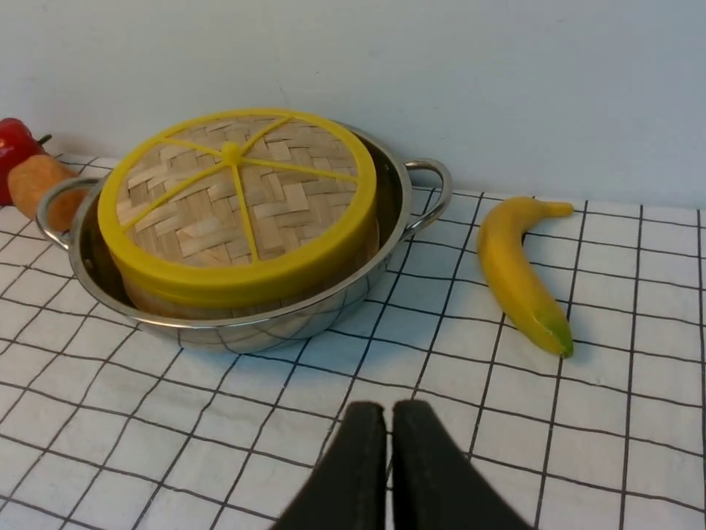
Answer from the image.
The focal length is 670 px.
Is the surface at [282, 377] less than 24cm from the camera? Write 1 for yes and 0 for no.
0

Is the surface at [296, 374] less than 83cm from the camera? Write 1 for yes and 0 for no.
1

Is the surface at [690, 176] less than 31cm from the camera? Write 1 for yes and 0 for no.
0

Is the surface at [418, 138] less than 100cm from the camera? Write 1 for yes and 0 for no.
1

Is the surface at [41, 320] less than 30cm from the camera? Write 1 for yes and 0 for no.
0

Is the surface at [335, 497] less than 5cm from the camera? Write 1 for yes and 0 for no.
0

